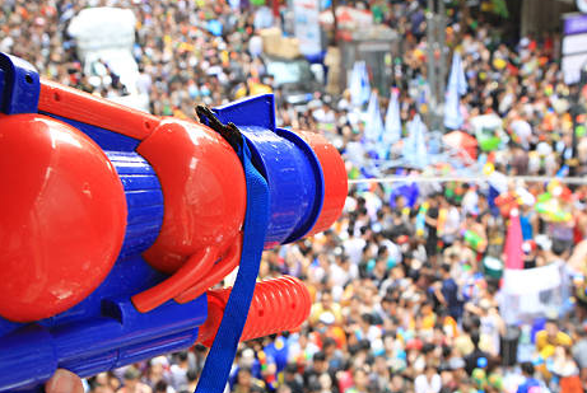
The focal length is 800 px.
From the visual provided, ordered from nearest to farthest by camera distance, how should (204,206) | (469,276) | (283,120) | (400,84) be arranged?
(204,206)
(469,276)
(283,120)
(400,84)

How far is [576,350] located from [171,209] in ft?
20.4

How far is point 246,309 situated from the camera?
1.70 metres

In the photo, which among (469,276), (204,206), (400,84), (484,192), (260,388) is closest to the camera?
(204,206)

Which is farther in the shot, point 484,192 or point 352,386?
point 484,192

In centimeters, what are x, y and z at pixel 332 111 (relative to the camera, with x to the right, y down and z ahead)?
(69, -149, 1387)

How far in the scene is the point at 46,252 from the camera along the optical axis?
1319mm

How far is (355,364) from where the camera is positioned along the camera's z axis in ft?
21.3

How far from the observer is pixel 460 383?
654cm

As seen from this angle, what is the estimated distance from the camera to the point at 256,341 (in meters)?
6.91

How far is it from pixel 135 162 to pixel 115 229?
8.8 inches

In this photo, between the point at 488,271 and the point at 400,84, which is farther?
the point at 400,84

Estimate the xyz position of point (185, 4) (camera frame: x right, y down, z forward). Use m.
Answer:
(-2.61, -4.63, 19.06)

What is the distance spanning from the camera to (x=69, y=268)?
53.5 inches

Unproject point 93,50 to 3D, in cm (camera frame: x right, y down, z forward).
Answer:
(-223, -163, 882)

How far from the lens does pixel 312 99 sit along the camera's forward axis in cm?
1508

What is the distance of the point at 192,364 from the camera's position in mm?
6635

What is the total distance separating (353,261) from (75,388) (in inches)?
281

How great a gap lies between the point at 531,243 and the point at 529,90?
6785 millimetres

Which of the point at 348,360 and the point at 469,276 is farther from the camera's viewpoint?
the point at 469,276

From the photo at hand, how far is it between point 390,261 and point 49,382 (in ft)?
23.4

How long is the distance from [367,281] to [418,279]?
724 millimetres

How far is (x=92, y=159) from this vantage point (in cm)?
140
